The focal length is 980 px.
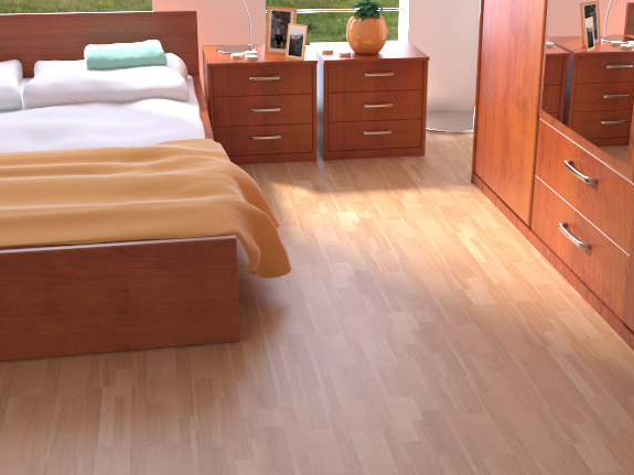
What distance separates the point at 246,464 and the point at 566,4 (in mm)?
1607

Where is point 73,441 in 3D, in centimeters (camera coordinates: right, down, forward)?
(-53, 45, 220)

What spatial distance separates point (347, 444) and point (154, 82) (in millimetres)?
2014

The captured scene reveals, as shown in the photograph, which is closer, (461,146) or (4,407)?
(4,407)

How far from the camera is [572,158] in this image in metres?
2.86

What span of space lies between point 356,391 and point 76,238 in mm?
794

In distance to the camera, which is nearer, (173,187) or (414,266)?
(173,187)

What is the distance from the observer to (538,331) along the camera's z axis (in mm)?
2652

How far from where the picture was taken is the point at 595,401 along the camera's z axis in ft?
7.61

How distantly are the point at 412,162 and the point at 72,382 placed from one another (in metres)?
2.02

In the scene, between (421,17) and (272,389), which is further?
(421,17)

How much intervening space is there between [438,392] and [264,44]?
88.8 inches

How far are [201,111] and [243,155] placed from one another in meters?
0.36

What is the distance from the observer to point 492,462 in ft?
6.89

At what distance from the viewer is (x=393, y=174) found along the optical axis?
154 inches

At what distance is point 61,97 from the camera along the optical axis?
12.0 feet

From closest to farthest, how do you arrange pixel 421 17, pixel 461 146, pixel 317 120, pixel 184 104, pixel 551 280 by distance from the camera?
1. pixel 551 280
2. pixel 184 104
3. pixel 317 120
4. pixel 461 146
5. pixel 421 17

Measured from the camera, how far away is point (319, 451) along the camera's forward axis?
2.15 meters

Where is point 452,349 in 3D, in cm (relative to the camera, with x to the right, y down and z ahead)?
(36, 29, 256)

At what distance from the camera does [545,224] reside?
311cm

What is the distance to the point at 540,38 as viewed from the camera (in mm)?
3017

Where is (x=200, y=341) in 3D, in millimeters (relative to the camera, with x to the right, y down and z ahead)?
(-304, 270, 2591)

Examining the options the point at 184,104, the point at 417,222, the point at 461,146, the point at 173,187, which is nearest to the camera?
the point at 173,187
